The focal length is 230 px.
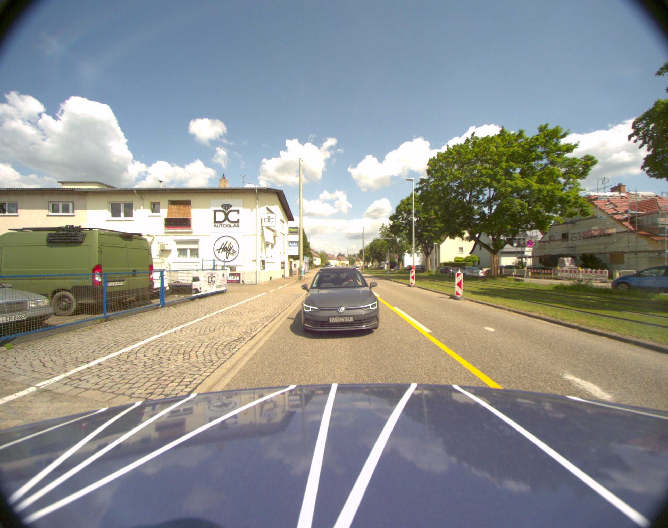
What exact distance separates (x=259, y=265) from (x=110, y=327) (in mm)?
11908

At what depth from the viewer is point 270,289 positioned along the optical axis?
15.9 m

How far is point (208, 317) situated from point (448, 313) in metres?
7.86

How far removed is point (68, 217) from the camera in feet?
58.8

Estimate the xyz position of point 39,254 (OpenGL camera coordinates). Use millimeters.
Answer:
(-8423, 333, -6672)

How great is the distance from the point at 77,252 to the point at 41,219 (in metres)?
19.3

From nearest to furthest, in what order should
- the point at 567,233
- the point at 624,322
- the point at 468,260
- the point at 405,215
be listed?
the point at 624,322 < the point at 567,233 < the point at 405,215 < the point at 468,260

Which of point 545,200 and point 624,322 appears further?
point 545,200

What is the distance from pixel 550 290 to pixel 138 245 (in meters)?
21.2

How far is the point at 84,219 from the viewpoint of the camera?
17.9m

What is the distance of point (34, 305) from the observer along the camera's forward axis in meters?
5.14

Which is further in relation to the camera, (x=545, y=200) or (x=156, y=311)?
(x=545, y=200)

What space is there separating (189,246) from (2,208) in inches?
773

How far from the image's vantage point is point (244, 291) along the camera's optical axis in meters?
14.3

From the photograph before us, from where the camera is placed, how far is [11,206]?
1867cm

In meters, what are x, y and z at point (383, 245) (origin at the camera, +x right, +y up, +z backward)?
(14.76, 6.48, -71.73)

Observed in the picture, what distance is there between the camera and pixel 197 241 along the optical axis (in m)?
17.9

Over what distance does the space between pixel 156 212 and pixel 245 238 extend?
7201 millimetres

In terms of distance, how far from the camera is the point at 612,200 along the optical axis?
27.0 meters

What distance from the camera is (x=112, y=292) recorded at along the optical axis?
714 centimetres

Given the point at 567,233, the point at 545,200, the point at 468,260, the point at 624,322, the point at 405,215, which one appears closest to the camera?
the point at 624,322

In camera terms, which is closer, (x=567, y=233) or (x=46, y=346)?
(x=46, y=346)

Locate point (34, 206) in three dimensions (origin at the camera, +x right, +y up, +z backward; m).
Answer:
(-23.00, 4.62, -17.92)
